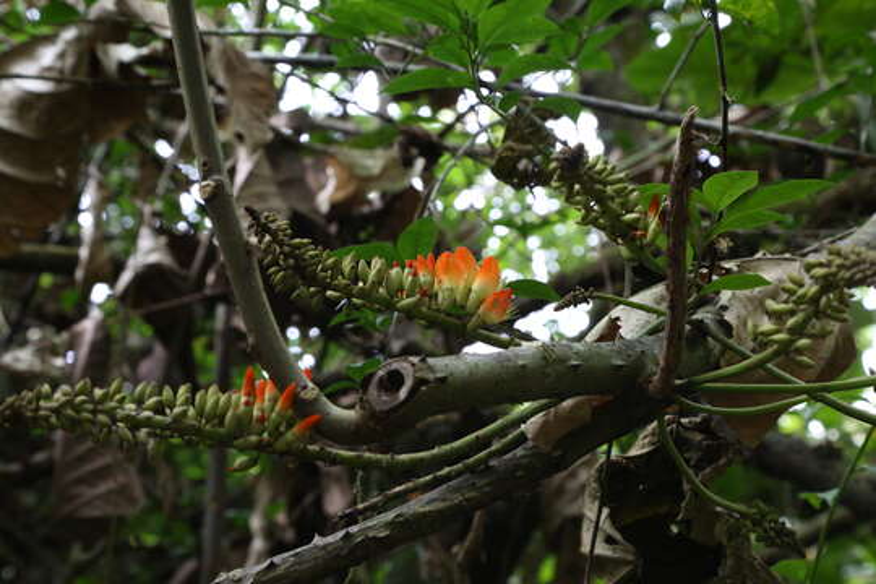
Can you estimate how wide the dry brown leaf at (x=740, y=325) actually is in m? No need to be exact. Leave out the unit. 0.15
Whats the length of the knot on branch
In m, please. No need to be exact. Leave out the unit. 0.04
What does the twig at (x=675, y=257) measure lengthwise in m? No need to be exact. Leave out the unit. 0.19
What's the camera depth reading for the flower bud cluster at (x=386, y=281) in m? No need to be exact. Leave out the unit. 0.93
